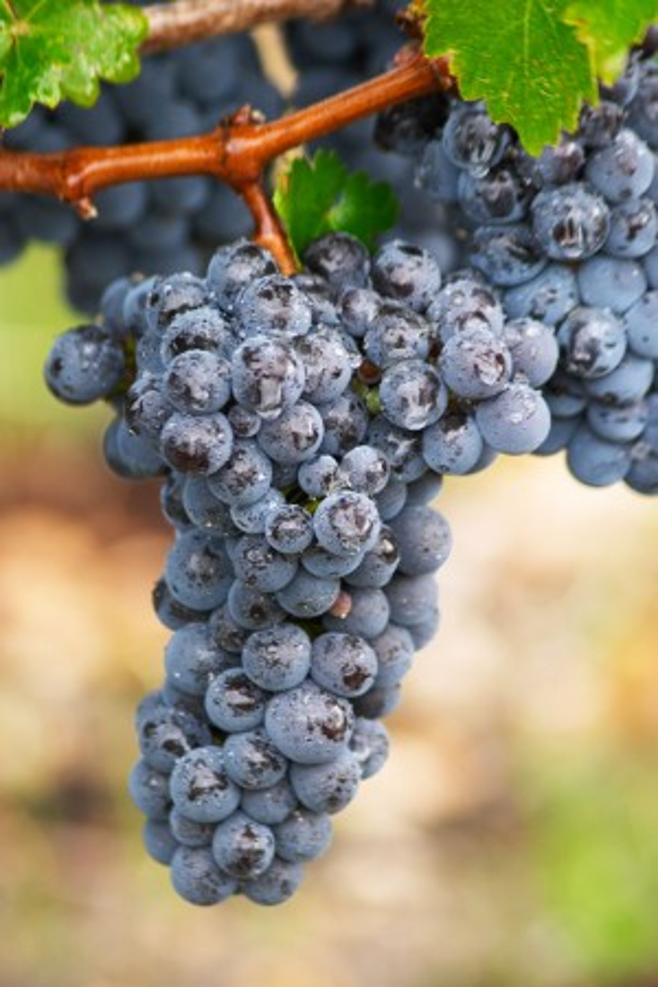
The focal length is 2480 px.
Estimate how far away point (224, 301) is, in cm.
47.9
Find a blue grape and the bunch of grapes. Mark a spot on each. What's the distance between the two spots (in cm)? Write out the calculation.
Blue grape: pixel (310, 724), depth: about 48.1 cm
Bunch of grapes: pixel (290, 523), depth: about 46.4 cm
Offset in the image plane: about 3.9 cm
Depth offset = 48.1 - 46.4 = 1.7 cm
Total distance = sqrt(offset in the image plane^2 + depth offset^2) = sqrt(3.9^2 + 1.7^2) = 4.3 cm
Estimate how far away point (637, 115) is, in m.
0.50
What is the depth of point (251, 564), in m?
0.47
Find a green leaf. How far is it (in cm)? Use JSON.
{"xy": [332, 202], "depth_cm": 53.9}
